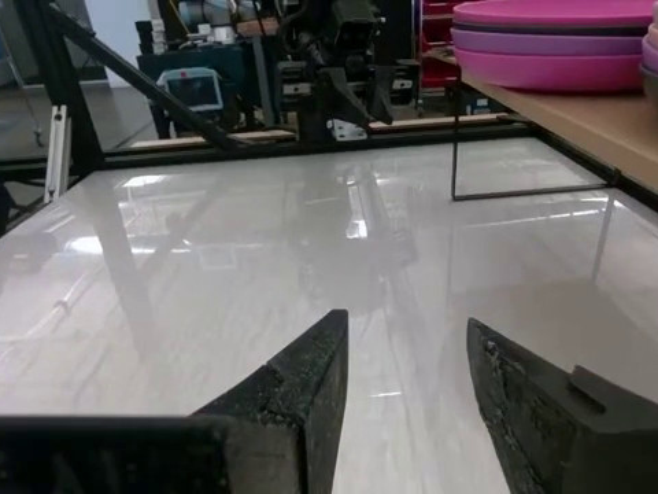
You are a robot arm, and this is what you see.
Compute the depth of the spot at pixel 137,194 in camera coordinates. 24.3 inches or so.
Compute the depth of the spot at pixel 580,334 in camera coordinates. 11.9 inches or so.
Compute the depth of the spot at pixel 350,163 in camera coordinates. 25.8 inches or so.
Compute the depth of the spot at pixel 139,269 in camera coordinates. 17.3 inches or so.
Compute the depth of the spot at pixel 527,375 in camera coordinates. 2.8 inches or so.
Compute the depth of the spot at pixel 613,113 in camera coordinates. 9.7 inches or so.
